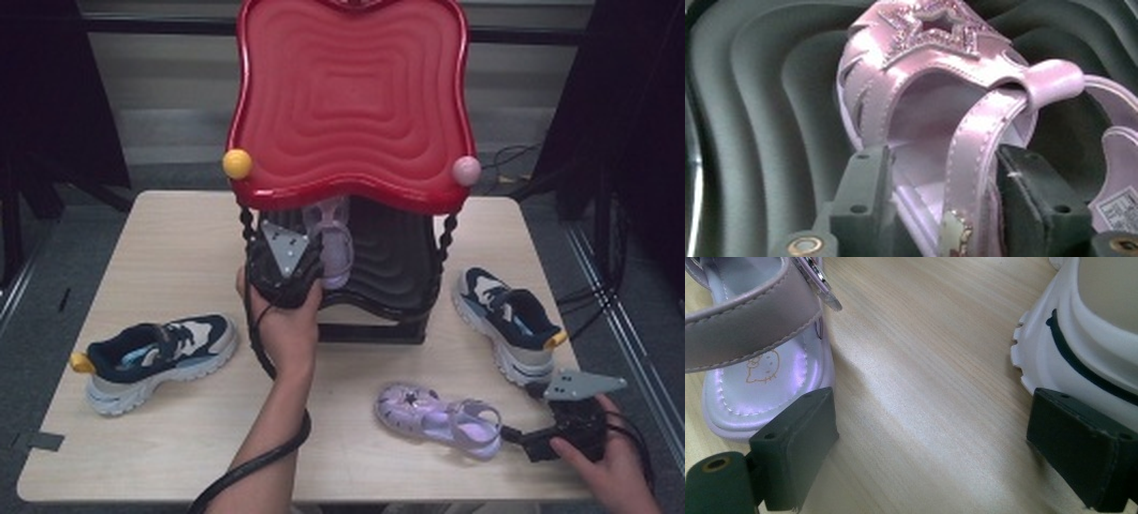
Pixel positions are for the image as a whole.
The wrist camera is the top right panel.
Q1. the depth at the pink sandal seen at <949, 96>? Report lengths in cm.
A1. 16.4 cm.

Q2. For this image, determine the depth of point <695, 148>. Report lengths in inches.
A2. 6.5 in.

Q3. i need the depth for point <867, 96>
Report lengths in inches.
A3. 6.2 in.

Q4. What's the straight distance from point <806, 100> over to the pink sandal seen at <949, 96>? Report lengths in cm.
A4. 7.0 cm.

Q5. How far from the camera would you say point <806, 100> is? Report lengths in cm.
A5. 19.4 cm.

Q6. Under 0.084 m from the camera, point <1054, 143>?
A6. No.

